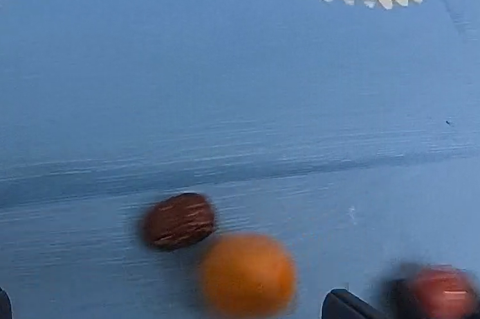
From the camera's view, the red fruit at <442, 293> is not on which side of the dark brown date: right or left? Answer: left
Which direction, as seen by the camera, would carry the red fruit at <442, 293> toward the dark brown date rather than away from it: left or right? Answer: left
